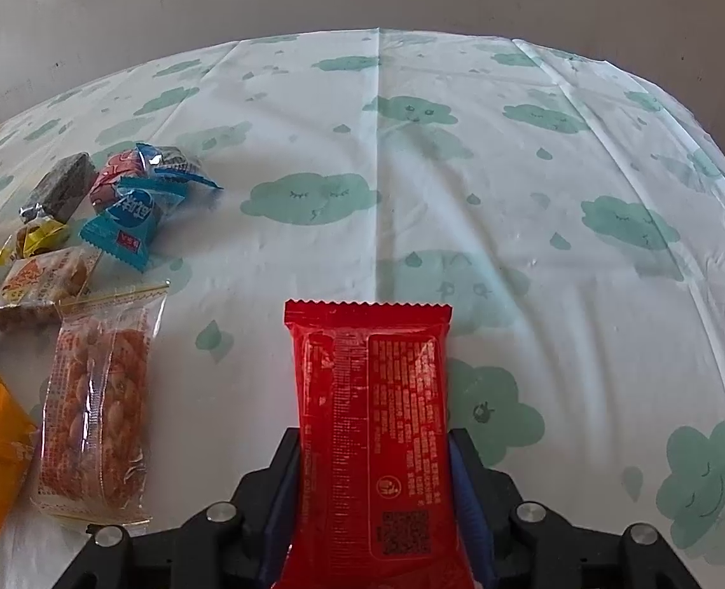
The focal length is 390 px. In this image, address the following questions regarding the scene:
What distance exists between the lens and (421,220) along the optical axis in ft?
0.618

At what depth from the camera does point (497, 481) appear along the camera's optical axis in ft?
0.268

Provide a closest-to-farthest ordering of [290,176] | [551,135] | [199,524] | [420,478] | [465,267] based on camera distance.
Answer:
[199,524]
[420,478]
[465,267]
[290,176]
[551,135]

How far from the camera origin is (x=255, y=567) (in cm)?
5.9

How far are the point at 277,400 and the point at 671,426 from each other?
0.530ft

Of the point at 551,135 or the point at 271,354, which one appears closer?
the point at 271,354

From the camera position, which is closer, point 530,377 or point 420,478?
point 420,478

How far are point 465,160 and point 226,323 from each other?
16.3 centimetres

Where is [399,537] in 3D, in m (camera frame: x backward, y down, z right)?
(-0.091, 0.066, 0.010)

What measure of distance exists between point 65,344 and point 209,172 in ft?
0.457

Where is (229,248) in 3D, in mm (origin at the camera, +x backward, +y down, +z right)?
(-183, -23, -65)

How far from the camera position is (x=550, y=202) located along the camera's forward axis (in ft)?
0.649

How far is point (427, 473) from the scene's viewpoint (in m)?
0.102

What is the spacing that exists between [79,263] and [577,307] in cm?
24.4

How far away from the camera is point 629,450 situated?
11.5cm

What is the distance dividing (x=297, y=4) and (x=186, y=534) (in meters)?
1.184

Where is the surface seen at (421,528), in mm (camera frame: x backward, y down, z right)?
(-92, 64, 16)

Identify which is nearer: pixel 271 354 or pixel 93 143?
pixel 271 354

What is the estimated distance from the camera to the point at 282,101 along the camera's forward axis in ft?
0.921

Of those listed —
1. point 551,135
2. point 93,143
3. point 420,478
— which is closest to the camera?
point 420,478

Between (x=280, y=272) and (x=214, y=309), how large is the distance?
0.033m

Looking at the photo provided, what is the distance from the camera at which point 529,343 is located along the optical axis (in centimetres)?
14.5

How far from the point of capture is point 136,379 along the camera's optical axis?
127mm
